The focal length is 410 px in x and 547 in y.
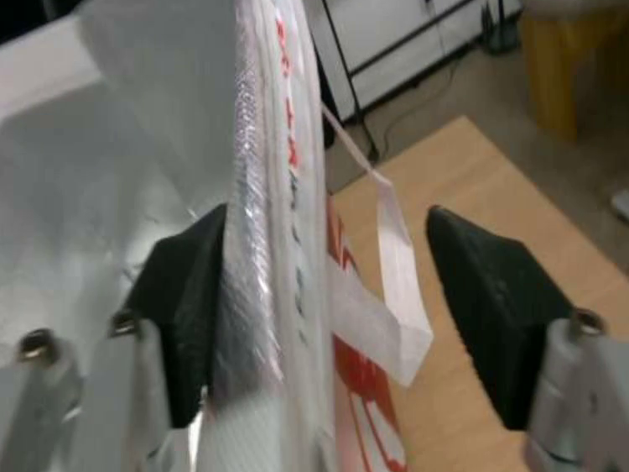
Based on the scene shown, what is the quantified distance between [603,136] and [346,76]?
1.428m

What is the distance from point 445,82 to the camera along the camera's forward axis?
2.727m

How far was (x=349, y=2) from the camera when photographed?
253.3cm

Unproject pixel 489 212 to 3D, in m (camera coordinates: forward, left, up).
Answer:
(0.519, -0.218, 0.022)

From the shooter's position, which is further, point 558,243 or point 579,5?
point 579,5

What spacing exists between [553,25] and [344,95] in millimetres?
1353

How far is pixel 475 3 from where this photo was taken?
2596 mm

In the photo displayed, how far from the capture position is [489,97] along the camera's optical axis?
233.6 centimetres

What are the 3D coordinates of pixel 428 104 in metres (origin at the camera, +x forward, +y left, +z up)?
(2.608, -0.721, 0.627)

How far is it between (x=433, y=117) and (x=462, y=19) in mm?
587

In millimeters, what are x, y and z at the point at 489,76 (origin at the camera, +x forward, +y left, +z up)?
(2494, -1062, 727)

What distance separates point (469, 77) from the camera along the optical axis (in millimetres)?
2620

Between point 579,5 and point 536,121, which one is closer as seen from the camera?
point 579,5

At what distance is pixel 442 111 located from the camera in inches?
97.02

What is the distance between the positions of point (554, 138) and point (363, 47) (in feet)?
4.119

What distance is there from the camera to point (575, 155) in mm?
1700

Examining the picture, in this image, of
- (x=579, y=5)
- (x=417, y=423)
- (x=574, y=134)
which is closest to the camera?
(x=417, y=423)

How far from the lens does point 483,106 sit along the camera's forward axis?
90.47 inches

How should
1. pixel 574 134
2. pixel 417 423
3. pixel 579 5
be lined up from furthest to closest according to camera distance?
pixel 574 134 → pixel 579 5 → pixel 417 423

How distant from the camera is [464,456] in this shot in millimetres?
341

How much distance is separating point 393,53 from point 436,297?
2.420 meters

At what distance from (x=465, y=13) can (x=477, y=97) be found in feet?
1.712
